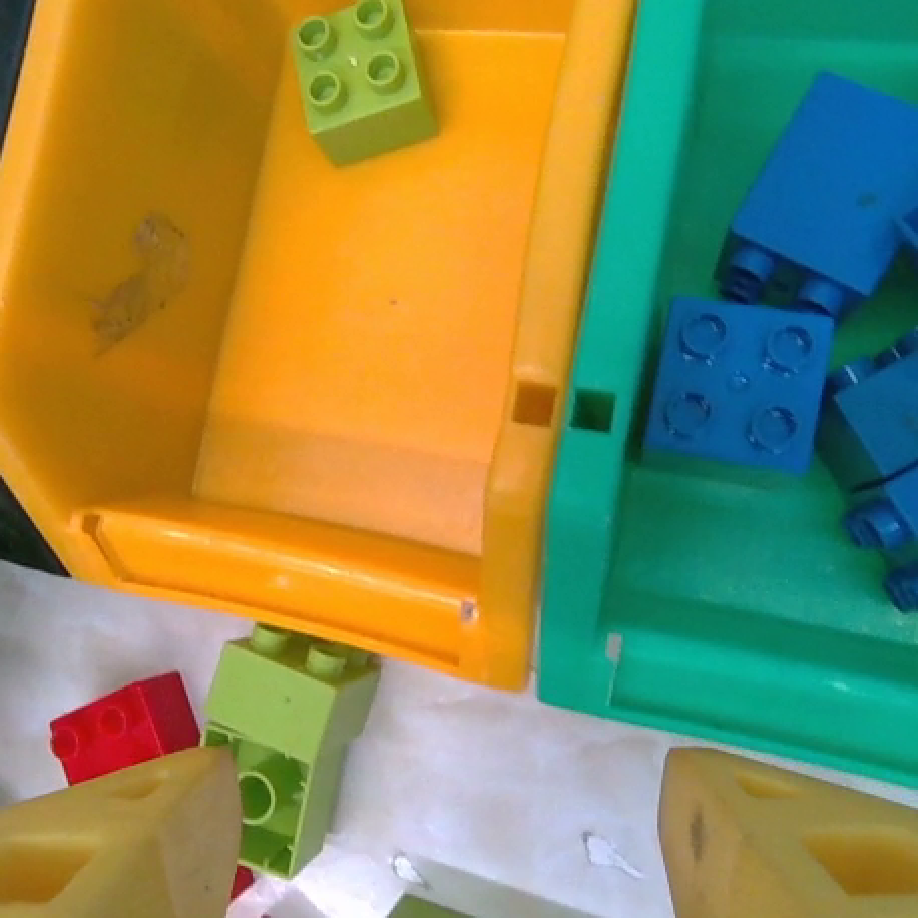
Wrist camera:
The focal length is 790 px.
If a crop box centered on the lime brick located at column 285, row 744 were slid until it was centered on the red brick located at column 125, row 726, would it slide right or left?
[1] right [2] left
[2]
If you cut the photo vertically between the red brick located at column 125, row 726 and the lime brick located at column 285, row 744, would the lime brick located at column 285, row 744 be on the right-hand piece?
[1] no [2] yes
[2]
